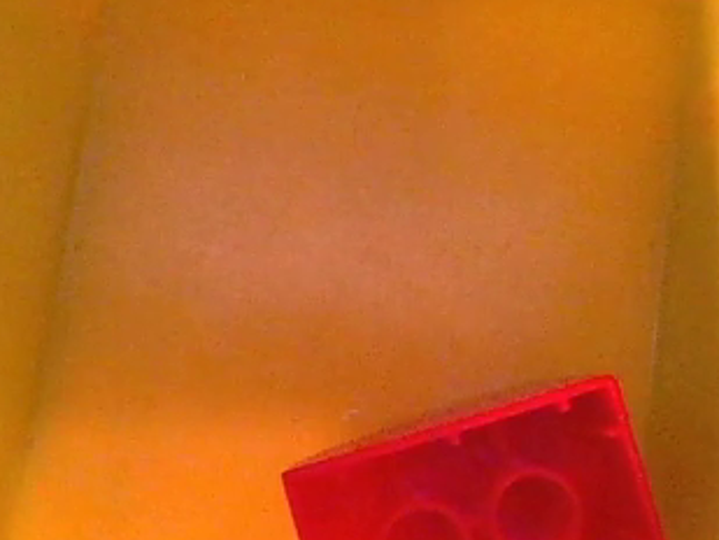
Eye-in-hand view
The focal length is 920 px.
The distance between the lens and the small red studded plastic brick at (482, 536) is 12 cm.
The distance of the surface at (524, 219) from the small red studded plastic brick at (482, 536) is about 6 cm.
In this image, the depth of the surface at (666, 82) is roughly 15 cm.
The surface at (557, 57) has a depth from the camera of 15 cm.
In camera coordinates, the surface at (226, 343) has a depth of 14 cm.
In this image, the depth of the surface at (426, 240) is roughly 15 cm.
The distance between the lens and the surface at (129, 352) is 14 cm.
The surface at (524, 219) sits 15 cm from the camera.
